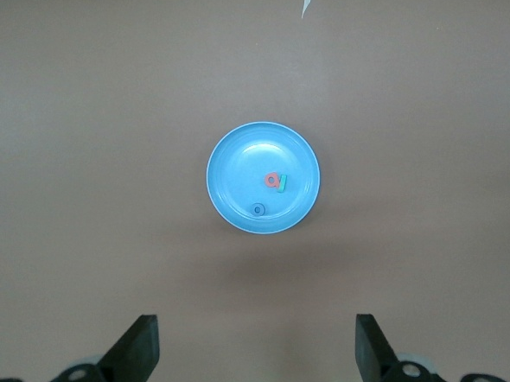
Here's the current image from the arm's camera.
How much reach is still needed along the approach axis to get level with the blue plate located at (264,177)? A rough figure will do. About 0.45 metres.
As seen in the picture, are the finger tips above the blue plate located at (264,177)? No.
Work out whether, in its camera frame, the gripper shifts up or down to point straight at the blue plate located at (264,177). Up.
